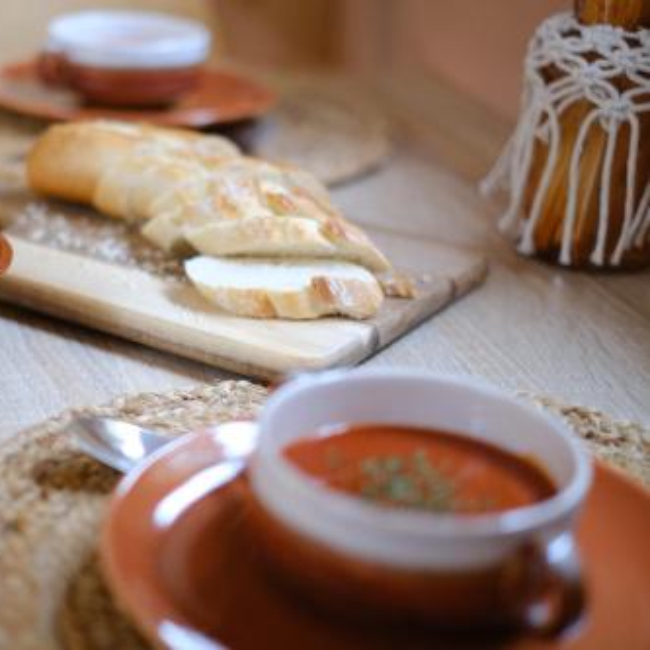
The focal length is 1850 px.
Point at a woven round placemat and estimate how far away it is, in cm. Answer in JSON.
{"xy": [10, 135], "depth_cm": 125.8}
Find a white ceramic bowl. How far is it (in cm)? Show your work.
Location: (420, 537)
Opposite edges: (256, 451), (572, 553)
Apparent span = √((572 - 256)² + (553 - 451)²) = 332 px
Physical span ≈ 12.0 cm
Depth = focal length · physical span / apparent span = 1850 · 12.0 / 332 = 66.9 cm
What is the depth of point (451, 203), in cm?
115.8
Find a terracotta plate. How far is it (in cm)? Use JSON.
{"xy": [186, 112], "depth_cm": 126.4}
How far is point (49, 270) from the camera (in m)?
0.965
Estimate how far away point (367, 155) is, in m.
1.231
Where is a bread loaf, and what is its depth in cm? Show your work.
Location: (219, 215)
Opposite edges: (40, 137), (379, 289)
Apparent span = √((379 - 40)² + (289 - 137)²) = 372 px
Physical span ≈ 19.9 cm
Depth = focal length · physical span / apparent span = 1850 · 19.9 / 372 = 99.0 cm
